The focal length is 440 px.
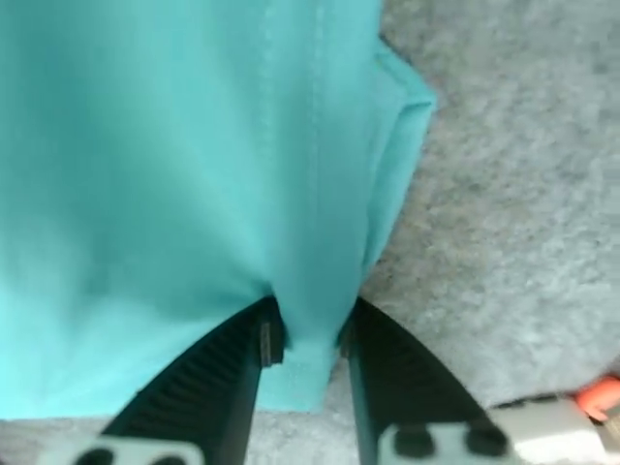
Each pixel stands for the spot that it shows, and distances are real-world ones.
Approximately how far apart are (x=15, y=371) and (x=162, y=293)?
1.92 inches

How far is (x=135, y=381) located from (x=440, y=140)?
0.355 ft

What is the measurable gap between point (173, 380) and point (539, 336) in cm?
11.9

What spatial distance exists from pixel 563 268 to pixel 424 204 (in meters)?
0.054

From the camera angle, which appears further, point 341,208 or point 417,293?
point 417,293

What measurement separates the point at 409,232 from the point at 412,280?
0.018 m

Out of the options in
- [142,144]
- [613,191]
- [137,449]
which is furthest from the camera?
[613,191]

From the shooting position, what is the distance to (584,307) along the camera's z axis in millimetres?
142

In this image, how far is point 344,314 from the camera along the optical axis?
0.119 metres

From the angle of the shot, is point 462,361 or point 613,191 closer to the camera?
point 613,191

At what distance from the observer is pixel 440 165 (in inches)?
4.07

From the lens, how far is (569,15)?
8.6 cm

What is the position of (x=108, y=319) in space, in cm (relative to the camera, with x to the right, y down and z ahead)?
(-5.4, 2.3, 11.9)

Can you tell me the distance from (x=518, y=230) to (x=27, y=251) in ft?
0.408

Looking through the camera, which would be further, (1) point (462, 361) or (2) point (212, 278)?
(1) point (462, 361)

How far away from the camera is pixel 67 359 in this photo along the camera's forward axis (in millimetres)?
123

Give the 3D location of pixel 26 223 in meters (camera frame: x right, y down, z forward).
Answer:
(-0.064, -0.002, 0.099)

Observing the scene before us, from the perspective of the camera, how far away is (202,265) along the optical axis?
0.378 ft

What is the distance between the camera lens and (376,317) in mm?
116

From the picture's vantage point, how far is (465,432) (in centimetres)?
7.7

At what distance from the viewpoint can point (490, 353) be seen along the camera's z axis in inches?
5.86

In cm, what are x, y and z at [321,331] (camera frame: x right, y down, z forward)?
(0.4, 2.8, 12.2)

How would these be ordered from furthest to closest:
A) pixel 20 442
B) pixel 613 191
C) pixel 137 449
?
pixel 20 442 > pixel 613 191 > pixel 137 449
